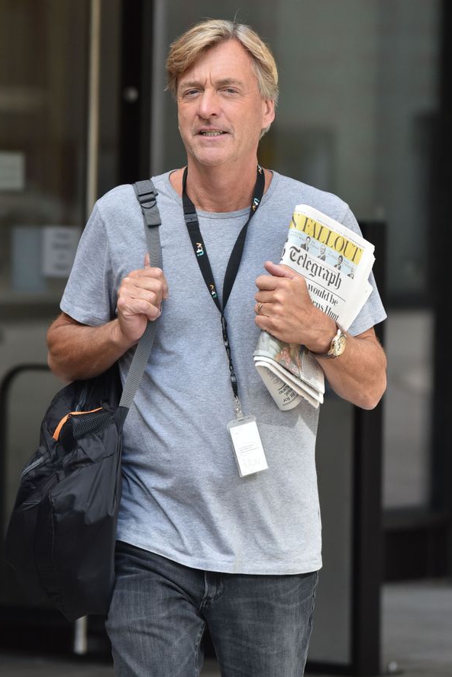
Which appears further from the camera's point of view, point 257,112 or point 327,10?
point 327,10

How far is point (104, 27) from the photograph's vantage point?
1212 centimetres

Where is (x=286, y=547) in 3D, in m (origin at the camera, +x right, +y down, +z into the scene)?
(0.13, 0.44, 5.49)

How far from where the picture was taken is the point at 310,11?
46.6 ft

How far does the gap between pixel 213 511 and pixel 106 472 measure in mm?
244

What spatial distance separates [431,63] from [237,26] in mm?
9270

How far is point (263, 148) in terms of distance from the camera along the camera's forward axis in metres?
13.9

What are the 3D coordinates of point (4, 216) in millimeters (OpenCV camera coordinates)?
(-1012, -559, 11945)

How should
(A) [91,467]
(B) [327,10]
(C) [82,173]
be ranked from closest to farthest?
1. (A) [91,467]
2. (C) [82,173]
3. (B) [327,10]

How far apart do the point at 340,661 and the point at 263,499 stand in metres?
5.04

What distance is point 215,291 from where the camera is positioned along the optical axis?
5.49 m

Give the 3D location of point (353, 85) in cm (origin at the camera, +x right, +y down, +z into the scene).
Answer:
(71, -140, 1447)

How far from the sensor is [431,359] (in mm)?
14968

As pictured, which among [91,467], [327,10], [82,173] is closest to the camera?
[91,467]

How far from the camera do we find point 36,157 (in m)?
12.2

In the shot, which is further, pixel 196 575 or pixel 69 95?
pixel 69 95

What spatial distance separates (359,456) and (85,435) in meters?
4.85

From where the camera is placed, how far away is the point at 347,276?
544cm

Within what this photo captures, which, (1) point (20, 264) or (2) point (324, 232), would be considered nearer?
(2) point (324, 232)

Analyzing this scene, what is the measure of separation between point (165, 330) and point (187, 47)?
0.61 metres

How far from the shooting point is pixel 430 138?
14.9 m

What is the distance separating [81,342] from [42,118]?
662 centimetres

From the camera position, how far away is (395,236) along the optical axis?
14775 millimetres
